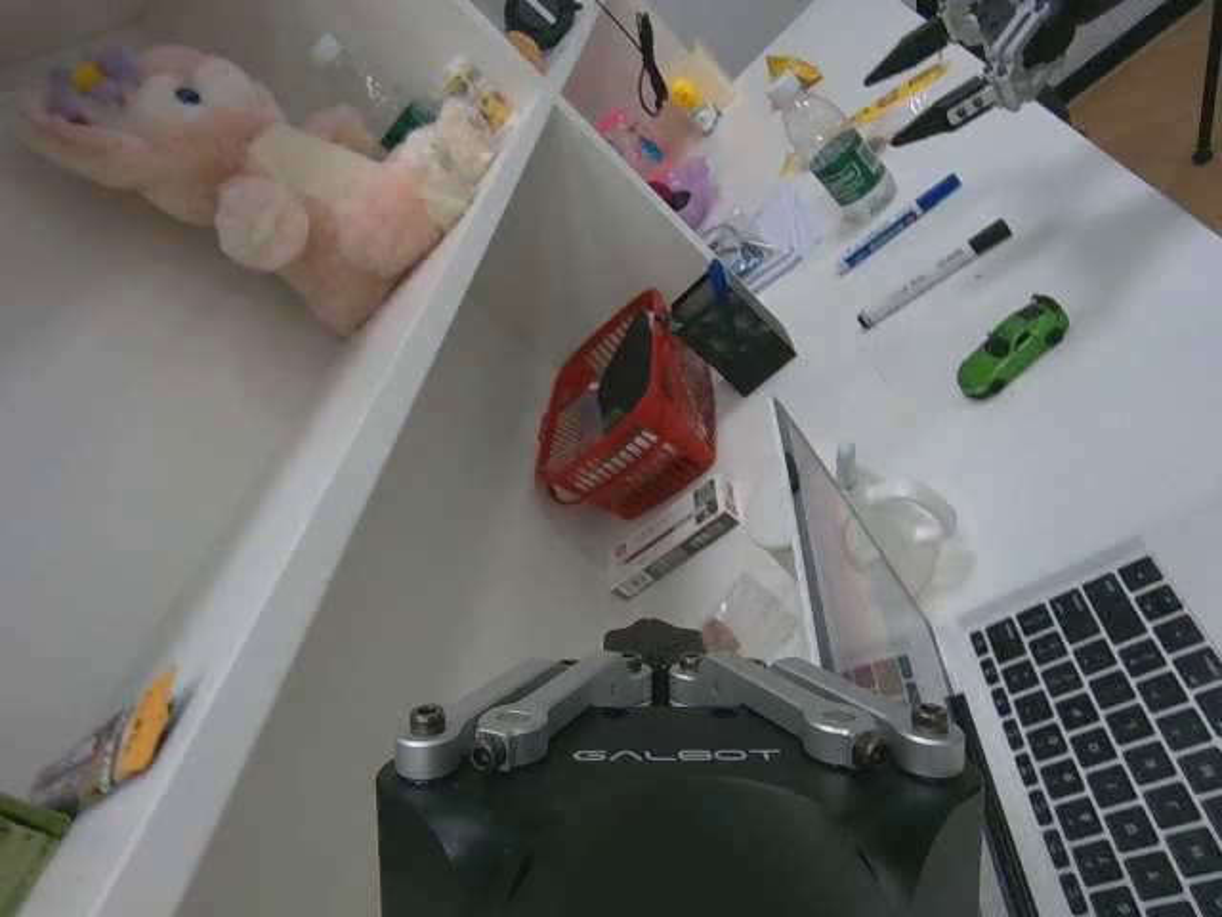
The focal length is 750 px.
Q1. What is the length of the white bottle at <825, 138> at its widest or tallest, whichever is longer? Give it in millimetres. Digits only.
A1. 173

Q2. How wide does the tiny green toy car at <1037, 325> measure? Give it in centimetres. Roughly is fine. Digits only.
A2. 3

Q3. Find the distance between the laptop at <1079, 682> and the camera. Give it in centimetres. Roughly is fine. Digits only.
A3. 37

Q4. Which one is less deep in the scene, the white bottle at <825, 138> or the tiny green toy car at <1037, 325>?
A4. tiny green toy car

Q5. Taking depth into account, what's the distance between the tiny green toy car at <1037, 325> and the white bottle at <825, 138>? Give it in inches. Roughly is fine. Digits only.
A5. 14

